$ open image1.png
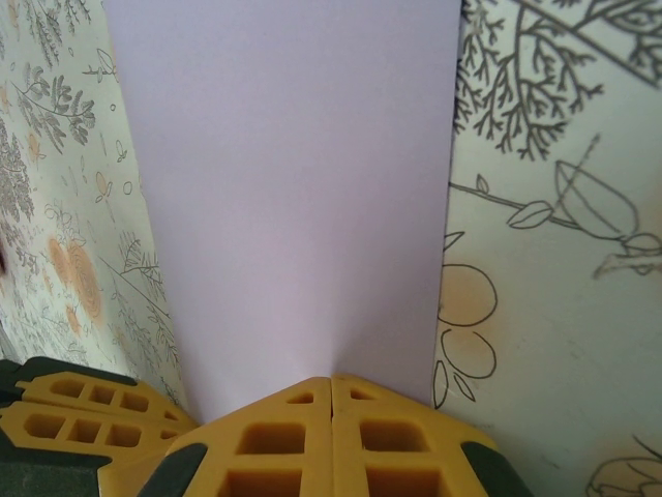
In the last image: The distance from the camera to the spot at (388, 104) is 6.6 centimeters.
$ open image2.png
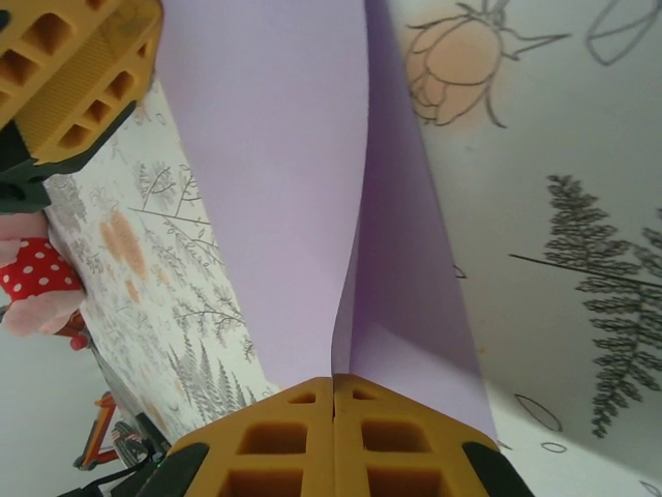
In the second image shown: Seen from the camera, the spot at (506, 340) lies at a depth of 8.1 centimeters.
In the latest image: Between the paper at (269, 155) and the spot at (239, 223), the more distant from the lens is the spot at (239, 223).
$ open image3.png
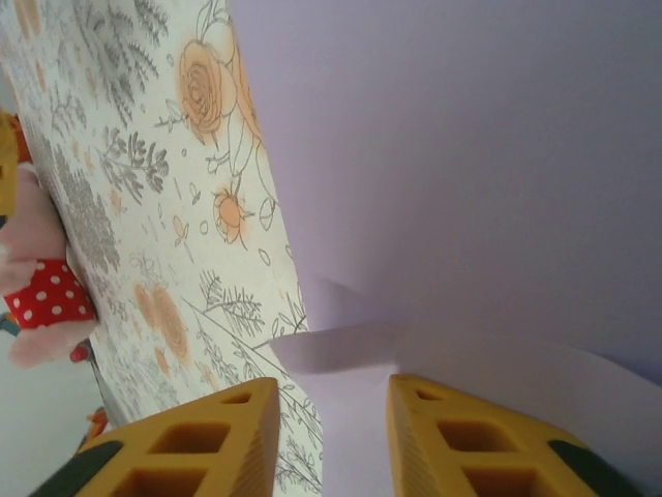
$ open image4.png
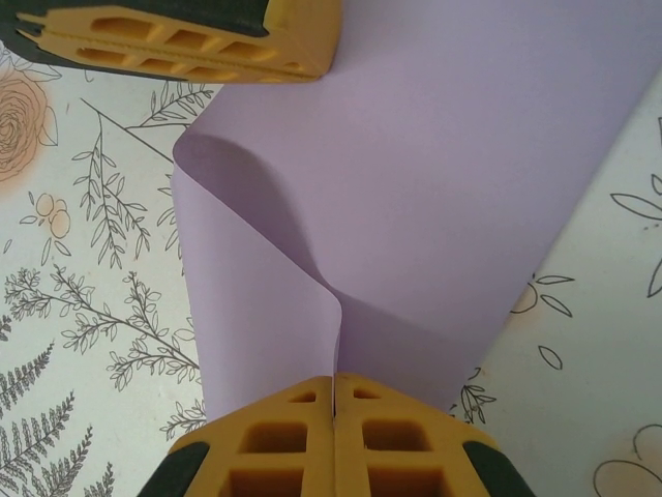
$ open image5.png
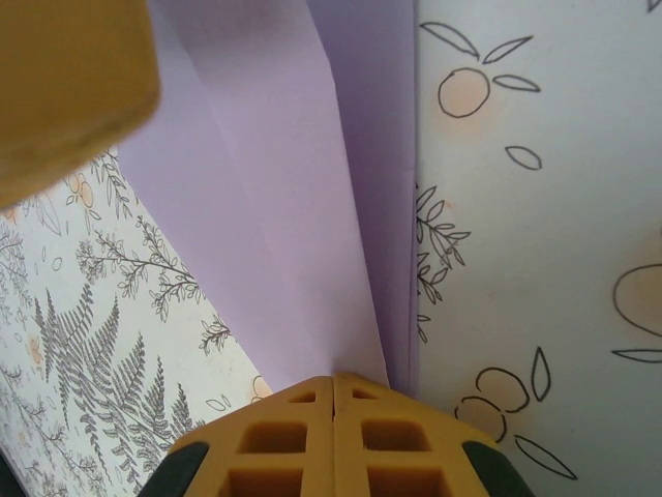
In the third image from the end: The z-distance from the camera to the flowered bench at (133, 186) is 20.0 centimeters.
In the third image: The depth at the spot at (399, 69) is 6.9 centimeters.
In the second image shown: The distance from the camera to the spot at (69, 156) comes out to 13.9 centimeters.
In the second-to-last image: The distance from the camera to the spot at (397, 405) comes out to 7.5 centimeters.
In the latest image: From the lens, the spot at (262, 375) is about 11.1 centimeters away.
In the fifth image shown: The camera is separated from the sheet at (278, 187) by 9.3 centimeters.
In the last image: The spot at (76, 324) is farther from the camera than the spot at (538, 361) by 11.2 centimeters.
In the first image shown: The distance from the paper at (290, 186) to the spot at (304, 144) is 1.0 centimeters.
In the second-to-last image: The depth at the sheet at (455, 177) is 9.6 centimeters.
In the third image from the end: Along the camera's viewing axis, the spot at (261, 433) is 7.2 centimeters out.
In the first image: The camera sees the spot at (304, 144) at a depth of 8.1 centimeters.
